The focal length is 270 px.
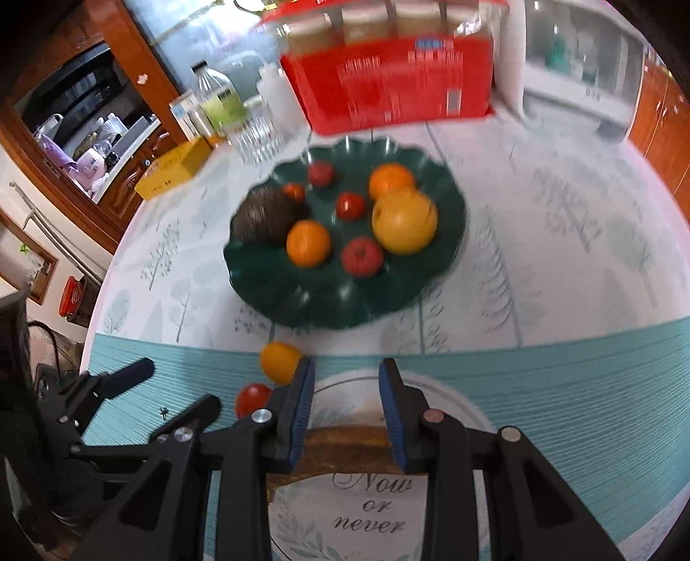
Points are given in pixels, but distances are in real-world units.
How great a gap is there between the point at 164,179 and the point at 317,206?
1.289ft

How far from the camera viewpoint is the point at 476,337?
184 mm

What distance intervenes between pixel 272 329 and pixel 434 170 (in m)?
0.223

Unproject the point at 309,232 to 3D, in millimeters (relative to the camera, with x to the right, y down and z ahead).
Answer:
(-30, -54, 214)

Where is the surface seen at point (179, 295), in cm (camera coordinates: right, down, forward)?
(-20.5, -0.1, 27.9)

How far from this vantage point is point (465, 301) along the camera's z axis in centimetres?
19.8

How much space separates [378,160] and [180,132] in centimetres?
53.0

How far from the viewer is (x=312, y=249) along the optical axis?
0.701ft

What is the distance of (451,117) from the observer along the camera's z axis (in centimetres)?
30.3

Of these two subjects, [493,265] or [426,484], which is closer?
[426,484]

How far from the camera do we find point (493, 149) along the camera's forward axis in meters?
0.267

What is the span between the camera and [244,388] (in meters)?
0.185

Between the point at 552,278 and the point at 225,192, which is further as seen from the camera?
the point at 225,192

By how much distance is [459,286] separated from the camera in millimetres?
205

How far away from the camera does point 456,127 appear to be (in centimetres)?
30.0

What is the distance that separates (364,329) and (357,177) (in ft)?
0.575

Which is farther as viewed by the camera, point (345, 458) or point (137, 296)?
point (137, 296)
